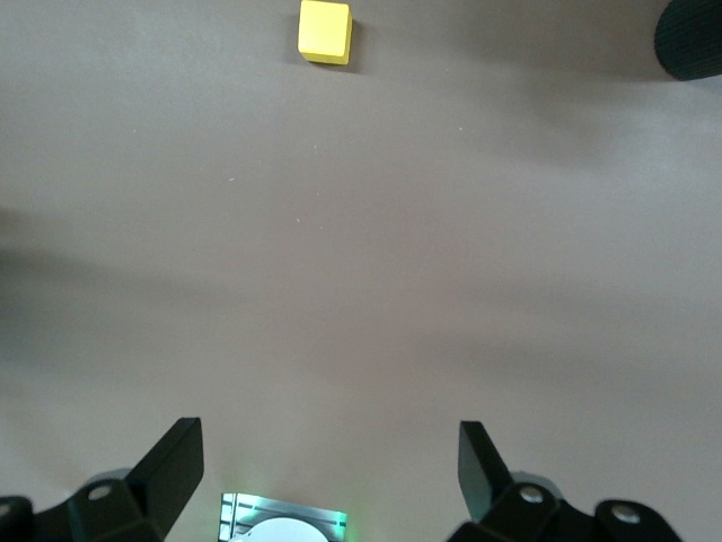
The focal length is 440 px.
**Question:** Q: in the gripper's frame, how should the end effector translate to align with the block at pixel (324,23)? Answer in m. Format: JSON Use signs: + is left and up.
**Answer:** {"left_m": 0.027, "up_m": 0.282}

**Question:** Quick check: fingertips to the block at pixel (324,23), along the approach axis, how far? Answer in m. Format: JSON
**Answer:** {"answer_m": 0.319}

